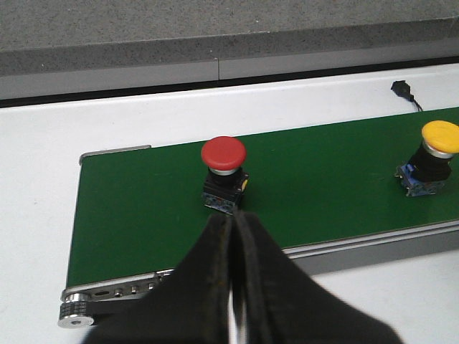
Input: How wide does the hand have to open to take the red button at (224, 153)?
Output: Just about 0.04 m.
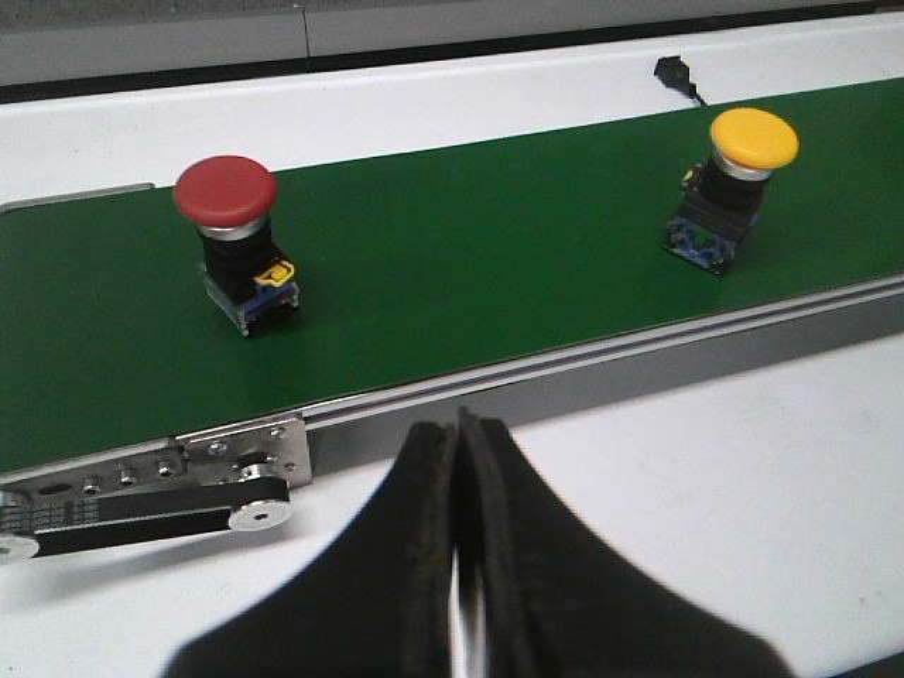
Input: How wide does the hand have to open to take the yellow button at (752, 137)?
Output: Just about 0.04 m.
